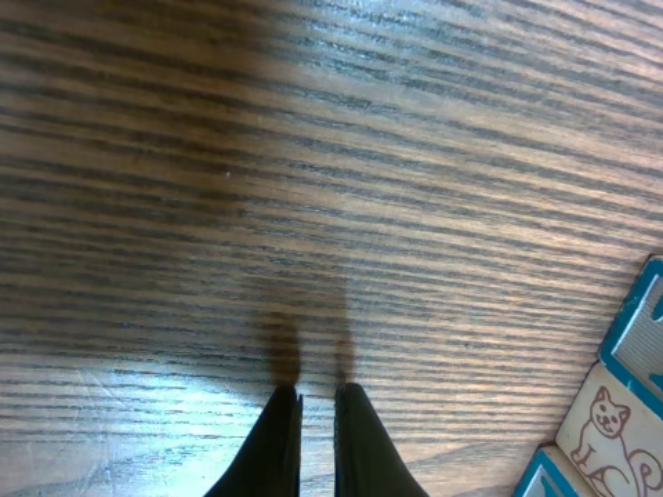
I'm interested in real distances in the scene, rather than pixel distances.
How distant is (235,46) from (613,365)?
107mm

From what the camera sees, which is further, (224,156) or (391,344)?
(391,344)

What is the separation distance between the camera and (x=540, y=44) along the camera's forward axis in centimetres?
7.5

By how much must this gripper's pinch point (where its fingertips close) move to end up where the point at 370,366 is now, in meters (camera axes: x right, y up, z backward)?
(0.014, 0.008, -0.004)

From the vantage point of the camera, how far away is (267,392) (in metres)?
0.096

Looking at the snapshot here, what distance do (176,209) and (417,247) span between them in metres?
0.045

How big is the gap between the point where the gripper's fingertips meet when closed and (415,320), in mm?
29

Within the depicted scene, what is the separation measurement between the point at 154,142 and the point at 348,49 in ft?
0.109

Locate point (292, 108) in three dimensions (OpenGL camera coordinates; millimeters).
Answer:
(-6, 22, -70)

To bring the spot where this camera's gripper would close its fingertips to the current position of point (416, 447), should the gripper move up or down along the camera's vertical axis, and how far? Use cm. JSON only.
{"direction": "down", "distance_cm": 1.7}

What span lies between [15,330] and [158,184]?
0.125 feet

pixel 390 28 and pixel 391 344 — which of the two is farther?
pixel 391 344

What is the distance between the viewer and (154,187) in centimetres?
7.1

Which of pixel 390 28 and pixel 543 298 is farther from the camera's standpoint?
pixel 543 298

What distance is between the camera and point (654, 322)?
9.9 cm

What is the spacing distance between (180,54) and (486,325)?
8.1 centimetres

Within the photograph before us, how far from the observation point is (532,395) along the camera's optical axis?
116 millimetres

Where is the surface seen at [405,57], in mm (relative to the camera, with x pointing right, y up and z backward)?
(12, 30, -71)

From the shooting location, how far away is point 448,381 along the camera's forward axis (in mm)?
107

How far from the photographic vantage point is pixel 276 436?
2.74 inches

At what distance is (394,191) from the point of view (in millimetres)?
81

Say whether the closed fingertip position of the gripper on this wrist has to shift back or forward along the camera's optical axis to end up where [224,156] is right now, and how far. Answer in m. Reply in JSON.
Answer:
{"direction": "back", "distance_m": 0.024}

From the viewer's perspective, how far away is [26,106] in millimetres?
62

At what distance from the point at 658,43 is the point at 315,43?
0.198ft

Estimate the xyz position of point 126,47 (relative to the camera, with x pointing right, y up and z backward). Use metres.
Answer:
(-0.029, 0.028, -0.061)
